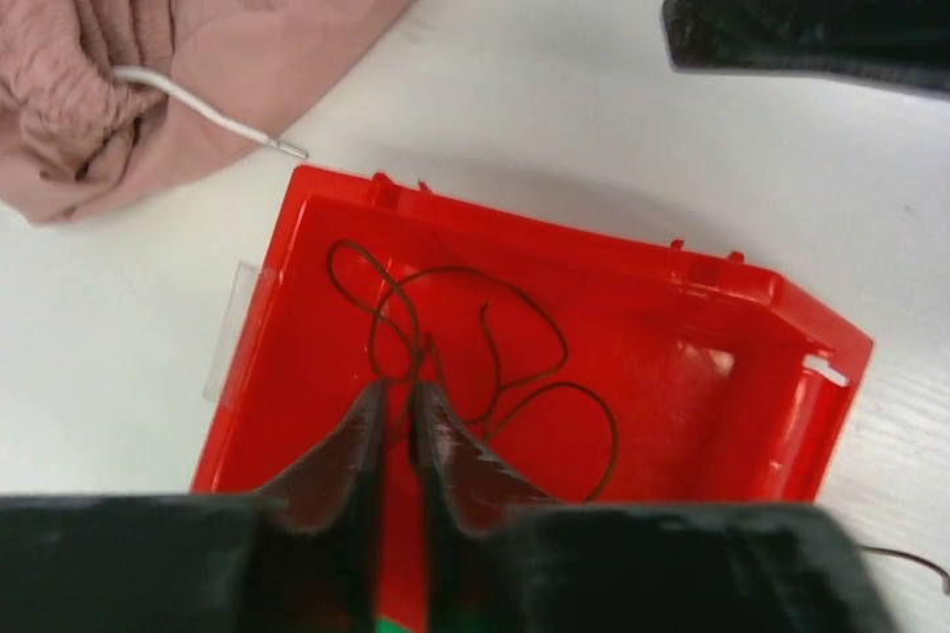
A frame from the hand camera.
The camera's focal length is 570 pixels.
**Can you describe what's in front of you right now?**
I'm looking down at a red plastic bin on a white surface, with thin, dark cord lying in loops inside it. A pink piece of fabric with a white drawstring is at the upper left, and part of a black object shows at the upper right. My dark gripper fingers are over the lower part of the bin.

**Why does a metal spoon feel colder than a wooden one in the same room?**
Metal conducts heat away from your hand faster than wood does, so it feels colder even at the same temperature.

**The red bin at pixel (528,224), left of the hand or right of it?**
Right.

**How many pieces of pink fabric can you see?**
Just one.

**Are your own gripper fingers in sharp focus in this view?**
No, they look blurry at the bottom of the view.

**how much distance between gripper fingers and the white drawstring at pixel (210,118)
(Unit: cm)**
18 centimetres.

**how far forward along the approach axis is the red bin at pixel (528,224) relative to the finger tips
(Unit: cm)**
4 centimetres.

